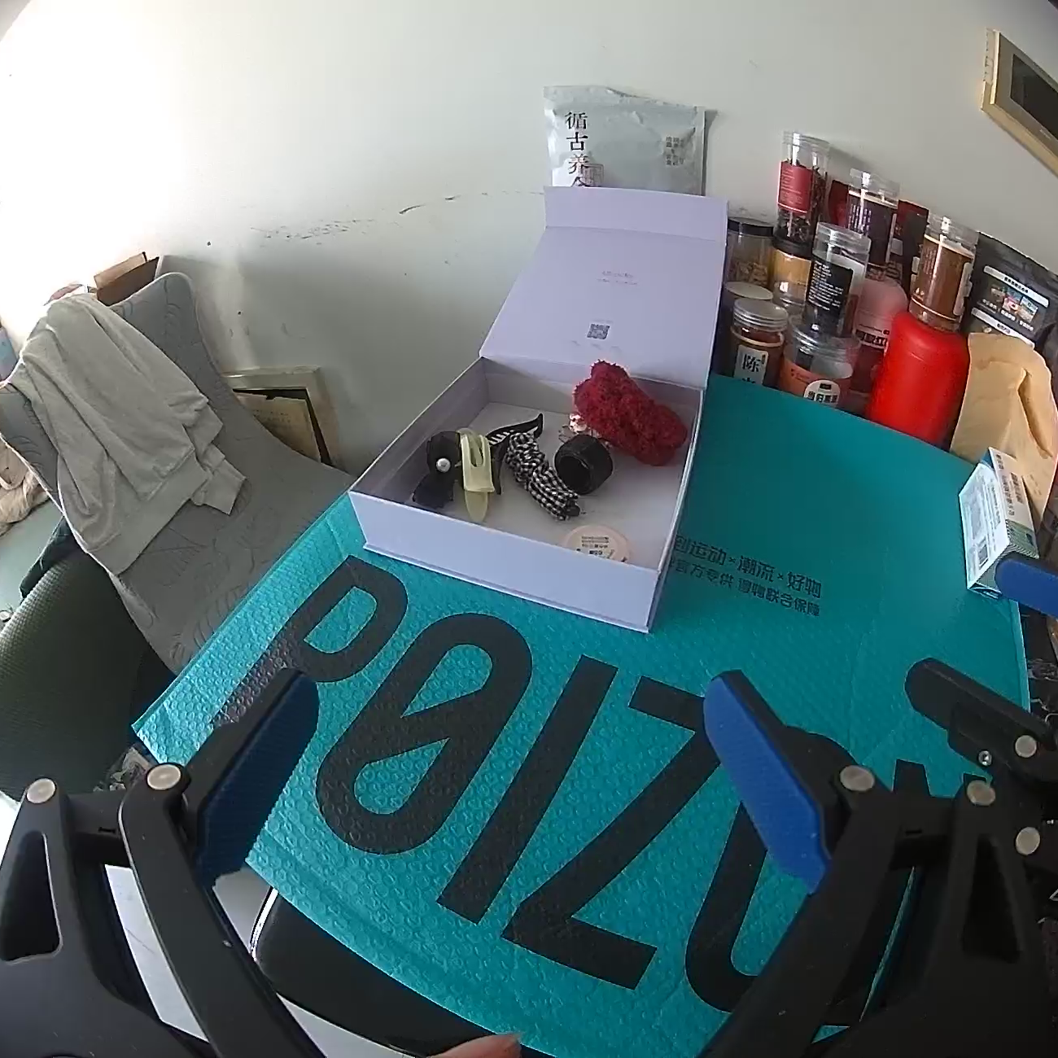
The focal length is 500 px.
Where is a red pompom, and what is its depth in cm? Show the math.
Location: (612, 402)
Edges: (585, 380), (673, 454)
Span in pixels = √((673 − 585)² + (454 − 380)²) = 115 px
Actual span ≈ 9.6 cm
Distance = focal length × actual span ÷ span in pixels = 500 × 9.6 ÷ 115 = 41.7 cm
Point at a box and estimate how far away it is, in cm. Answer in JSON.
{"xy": [622, 277], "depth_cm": 49.7}
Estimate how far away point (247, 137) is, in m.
0.574
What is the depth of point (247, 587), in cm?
75.0
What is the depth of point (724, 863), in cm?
20.6
